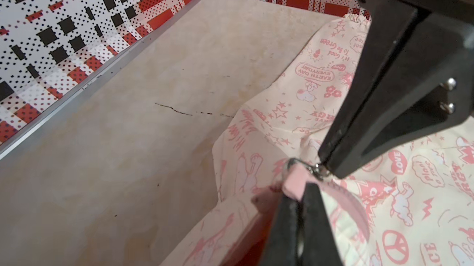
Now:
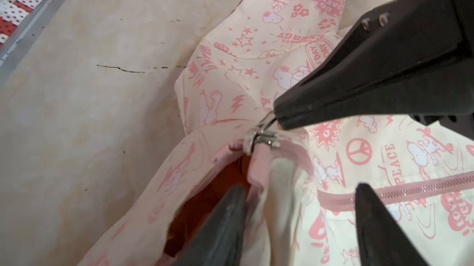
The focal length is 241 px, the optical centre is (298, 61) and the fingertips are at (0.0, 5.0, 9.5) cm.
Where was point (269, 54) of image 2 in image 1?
[303, 130]
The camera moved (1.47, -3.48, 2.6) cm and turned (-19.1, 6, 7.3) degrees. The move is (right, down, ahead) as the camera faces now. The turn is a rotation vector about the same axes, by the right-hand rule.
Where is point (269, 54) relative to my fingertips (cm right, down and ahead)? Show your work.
In image 1: (303, 130)
Lens distortion: small, but non-square pixels can throw off triangulation
Estimated depth ≈ 33.5 cm
Right of the camera = (x - centre x) * depth / focal length = (269 - 298) * 33.5 / 241 = -4.0 cm
Down from the camera = (y - centre y) * depth / focal length = (54 - 61) * 33.5 / 241 = -1.0 cm
Offset = (right, down, depth) - fingertips = (-4.0, -1.0, 33.5) - (0.0, 5.0, 9.5) = (-4.0, -6.0, 24.0) cm
Between the fingers? no
